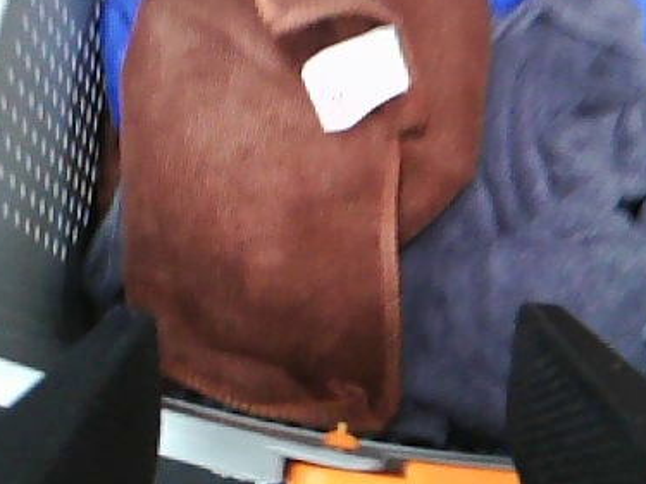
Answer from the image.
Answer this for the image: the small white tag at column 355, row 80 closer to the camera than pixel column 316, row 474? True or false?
False
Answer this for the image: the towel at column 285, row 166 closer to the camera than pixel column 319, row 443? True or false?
False
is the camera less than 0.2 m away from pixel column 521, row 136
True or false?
False
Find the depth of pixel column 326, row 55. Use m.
Around 0.280 m
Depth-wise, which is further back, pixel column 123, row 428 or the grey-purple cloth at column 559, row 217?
The grey-purple cloth at column 559, row 217
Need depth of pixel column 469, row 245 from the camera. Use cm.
Around 31.6 cm
